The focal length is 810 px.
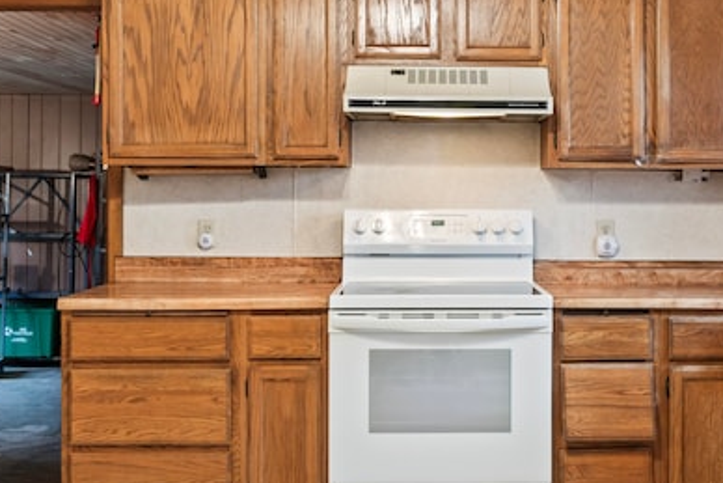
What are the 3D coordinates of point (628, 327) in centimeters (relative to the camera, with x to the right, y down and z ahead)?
(91, 29, 270)

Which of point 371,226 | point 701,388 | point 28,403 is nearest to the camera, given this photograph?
point 701,388

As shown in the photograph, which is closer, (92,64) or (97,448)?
(97,448)

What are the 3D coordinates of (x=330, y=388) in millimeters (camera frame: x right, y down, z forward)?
(-98, 490, 2757)

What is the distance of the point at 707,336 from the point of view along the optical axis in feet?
8.78

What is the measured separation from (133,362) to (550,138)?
1.69m

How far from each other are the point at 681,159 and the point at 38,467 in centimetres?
321

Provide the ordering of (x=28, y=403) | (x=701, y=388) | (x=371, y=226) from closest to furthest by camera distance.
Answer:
(x=701, y=388) → (x=371, y=226) → (x=28, y=403)

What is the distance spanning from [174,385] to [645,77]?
2015mm

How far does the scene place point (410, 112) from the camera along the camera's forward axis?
9.71 ft

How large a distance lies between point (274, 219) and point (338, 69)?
689 millimetres

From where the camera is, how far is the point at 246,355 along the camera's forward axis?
2.81 m

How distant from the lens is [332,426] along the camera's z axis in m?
2.76

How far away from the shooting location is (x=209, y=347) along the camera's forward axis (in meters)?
2.82

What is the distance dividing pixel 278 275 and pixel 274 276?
0.05ft

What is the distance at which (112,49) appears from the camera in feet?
10.2

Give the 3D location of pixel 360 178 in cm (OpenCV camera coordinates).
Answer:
(0, -26, 332)

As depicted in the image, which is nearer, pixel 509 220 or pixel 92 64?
pixel 509 220

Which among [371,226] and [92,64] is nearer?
[371,226]

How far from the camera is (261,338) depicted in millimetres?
2807

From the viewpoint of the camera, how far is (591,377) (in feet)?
8.91

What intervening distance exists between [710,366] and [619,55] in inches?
46.5

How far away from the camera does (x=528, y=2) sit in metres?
2.97
